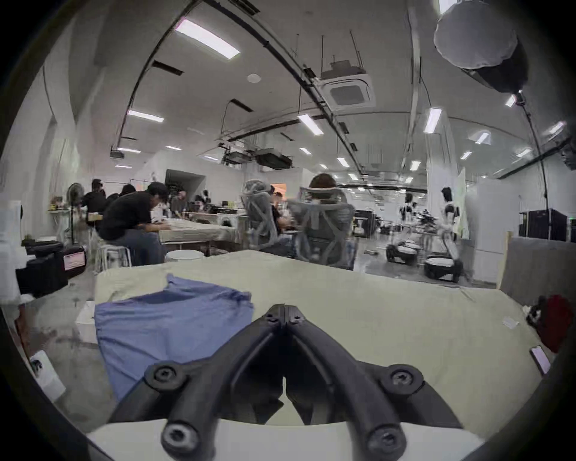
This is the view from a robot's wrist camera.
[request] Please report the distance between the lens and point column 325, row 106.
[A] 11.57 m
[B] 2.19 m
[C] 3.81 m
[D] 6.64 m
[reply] C
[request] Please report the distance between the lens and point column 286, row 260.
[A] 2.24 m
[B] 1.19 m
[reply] B
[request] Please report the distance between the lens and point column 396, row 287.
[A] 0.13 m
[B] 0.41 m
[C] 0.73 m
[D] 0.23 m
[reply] C
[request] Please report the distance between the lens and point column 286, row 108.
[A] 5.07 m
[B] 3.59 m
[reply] A
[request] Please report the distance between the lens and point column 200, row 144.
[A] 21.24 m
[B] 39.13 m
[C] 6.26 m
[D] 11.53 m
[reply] C
